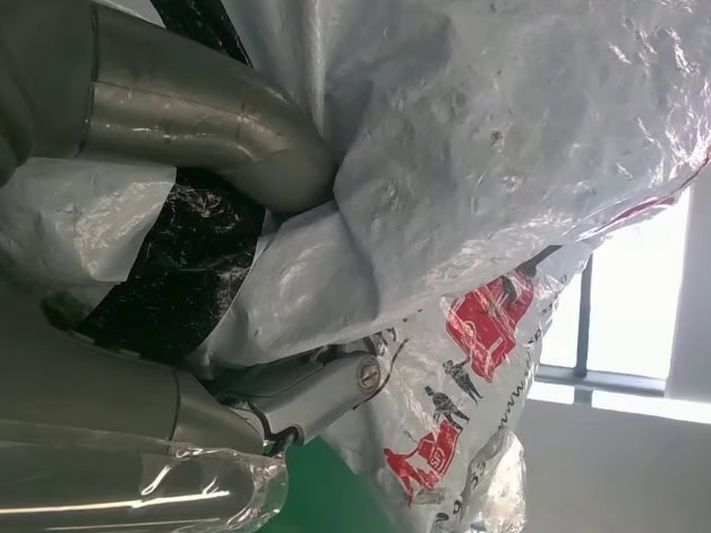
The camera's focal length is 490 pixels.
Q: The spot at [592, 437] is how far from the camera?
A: About 2.23 m.
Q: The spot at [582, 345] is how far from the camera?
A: About 2.39 m.
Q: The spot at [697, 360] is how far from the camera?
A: About 2.04 m.
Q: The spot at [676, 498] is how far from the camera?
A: About 2.10 m.
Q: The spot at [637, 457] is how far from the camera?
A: About 2.15 m.
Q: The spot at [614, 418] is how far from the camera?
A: About 2.19 m.
